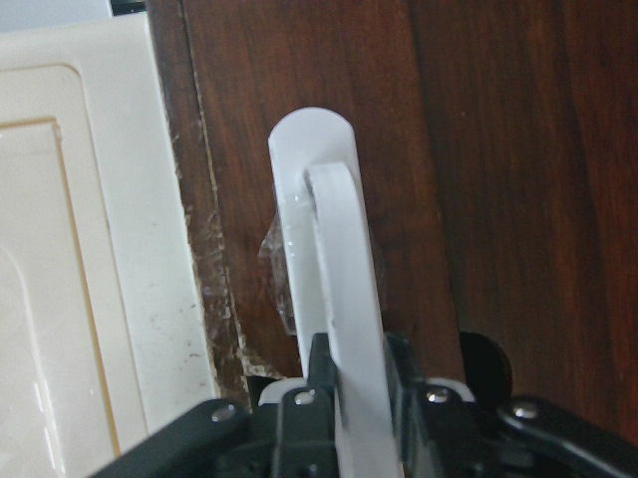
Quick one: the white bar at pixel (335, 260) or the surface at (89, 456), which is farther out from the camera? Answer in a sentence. Out of the surface at (89, 456) and the white bar at pixel (335, 260), the one further from the camera is the surface at (89, 456).
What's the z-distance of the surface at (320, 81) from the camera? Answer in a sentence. From the lens, the surface at (320, 81) is about 169 millimetres away.
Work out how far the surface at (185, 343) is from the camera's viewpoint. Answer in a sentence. From where the picture was taken, the surface at (185, 343) is about 178 millimetres away.
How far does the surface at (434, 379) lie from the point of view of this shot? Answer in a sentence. The surface at (434, 379) has a depth from the camera of 119 millimetres.
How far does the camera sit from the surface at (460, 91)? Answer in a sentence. The z-distance from the camera to the surface at (460, 91) is 177 millimetres.
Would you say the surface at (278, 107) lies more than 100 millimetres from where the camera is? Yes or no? yes
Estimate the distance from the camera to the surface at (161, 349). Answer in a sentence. The camera sees the surface at (161, 349) at a depth of 178 millimetres.
